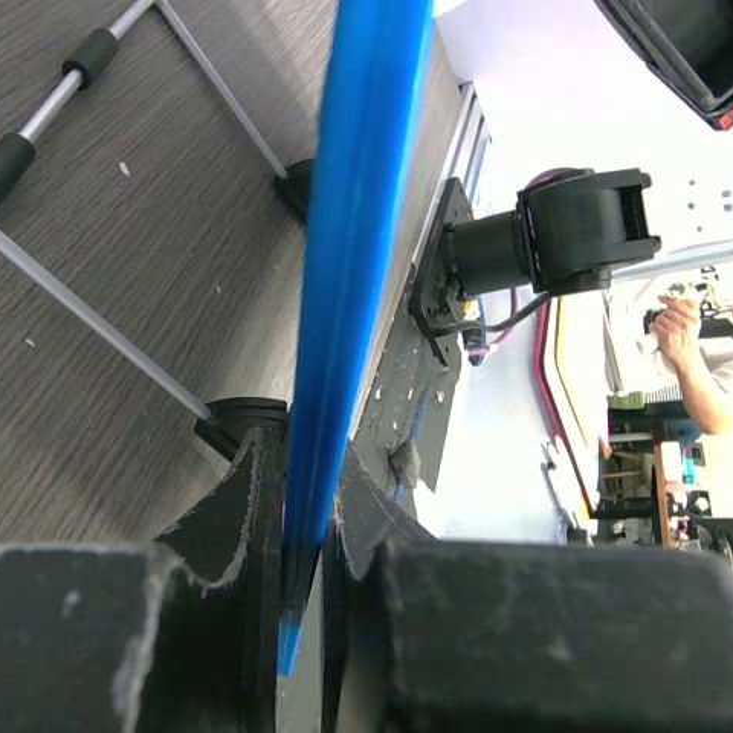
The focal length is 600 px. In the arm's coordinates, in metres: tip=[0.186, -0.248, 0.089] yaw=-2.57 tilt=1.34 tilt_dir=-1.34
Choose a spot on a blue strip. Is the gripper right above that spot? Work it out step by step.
Blue strip: at (374, 83)
Where the gripper would land: (96, 466)
Offset right in the picture ≈ -0.087 m (measured parallel to the ground, though from here the point appears right of the landing spot)
Offset up in the picture ≈ 0.009 m
Picture right, in the arm's axes = (cos(yaw), sin(yaw)) = (cos(-2.57), sin(-2.57)) = (-0.841, -0.541)
Picture up, in the arm's axes = (-sin(yaw), cos(yaw)) = (0.541, -0.841)
Move = offset right × picture right + offset up × picture up = -0.087 × (-0.841, -0.541) + 0.009 × (0.541, -0.841) = (0.078, 0.039) m
Goal = tip + move = (0.186, -0.248) + (0.078, 0.039) = (0.264, -0.209) m
Length of the move = √(0.078² + 0.039²) = 0.087 m
Lined up (within 0.02 m)? 0.087 ≥ 0.02, so no
